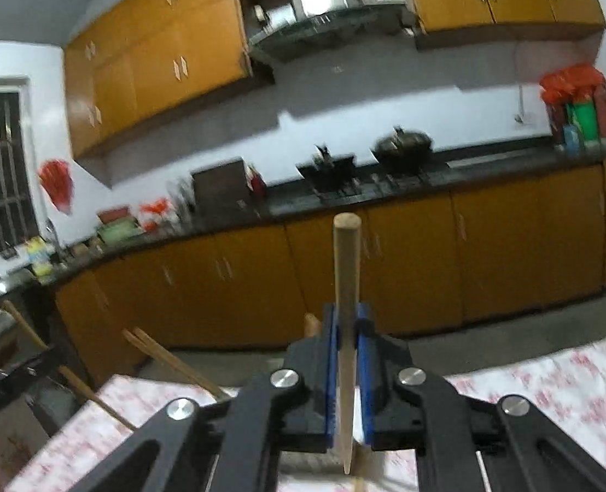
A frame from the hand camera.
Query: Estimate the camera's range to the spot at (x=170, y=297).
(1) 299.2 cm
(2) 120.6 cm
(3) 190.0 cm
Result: (3)
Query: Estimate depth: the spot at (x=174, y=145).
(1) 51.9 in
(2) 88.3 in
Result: (2)
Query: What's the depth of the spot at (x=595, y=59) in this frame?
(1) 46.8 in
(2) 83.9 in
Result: (1)
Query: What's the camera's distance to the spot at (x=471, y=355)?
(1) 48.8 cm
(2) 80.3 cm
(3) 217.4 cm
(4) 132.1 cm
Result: (4)
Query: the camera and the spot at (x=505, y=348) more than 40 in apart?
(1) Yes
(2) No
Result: (1)
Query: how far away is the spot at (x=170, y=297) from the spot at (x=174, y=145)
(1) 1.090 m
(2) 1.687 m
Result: (1)
